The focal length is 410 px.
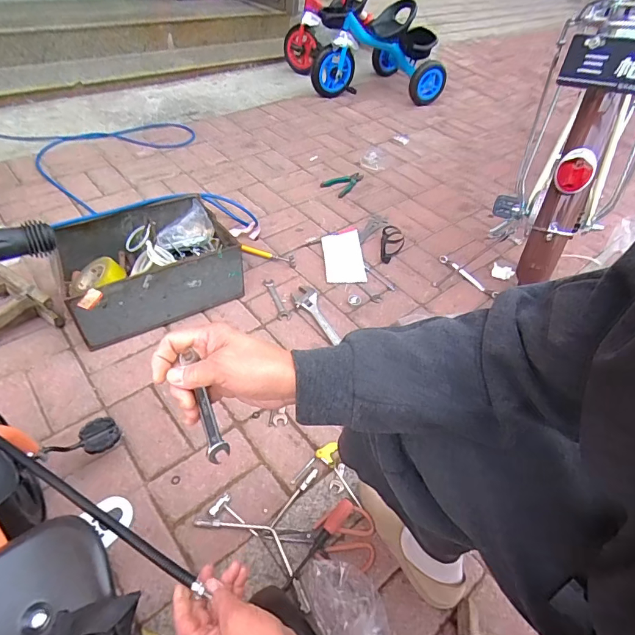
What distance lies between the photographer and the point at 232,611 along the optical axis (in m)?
0.384

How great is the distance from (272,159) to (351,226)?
19.07 inches

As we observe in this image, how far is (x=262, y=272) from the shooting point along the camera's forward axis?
1.173 metres

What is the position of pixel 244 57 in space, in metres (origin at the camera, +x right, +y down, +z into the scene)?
(-0.357, -1.276, 2.023)

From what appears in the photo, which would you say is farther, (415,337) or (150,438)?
(150,438)

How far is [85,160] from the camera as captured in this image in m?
1.437

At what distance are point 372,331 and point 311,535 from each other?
0.506 meters

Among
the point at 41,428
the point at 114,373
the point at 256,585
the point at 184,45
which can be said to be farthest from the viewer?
the point at 184,45

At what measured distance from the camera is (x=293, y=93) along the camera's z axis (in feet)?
6.323

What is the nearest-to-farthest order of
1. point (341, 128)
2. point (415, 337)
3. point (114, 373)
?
1. point (415, 337)
2. point (114, 373)
3. point (341, 128)

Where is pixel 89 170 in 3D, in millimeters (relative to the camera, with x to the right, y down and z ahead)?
(-774, -498, 1401)

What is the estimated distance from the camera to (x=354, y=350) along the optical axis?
0.361m

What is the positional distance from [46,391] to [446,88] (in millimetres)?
2085

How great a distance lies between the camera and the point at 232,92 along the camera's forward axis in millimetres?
1900

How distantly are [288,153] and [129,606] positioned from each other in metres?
1.558

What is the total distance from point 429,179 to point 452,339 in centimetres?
132.5

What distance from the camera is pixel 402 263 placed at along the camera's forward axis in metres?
1.237

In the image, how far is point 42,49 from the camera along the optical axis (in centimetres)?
170.6

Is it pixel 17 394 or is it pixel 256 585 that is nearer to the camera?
pixel 256 585

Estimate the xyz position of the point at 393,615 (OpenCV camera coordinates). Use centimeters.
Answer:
(12.3, 48.1, 66.7)

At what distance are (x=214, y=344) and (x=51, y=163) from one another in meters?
1.423

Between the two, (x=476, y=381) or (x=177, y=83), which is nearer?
(x=476, y=381)

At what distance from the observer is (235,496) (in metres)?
0.767
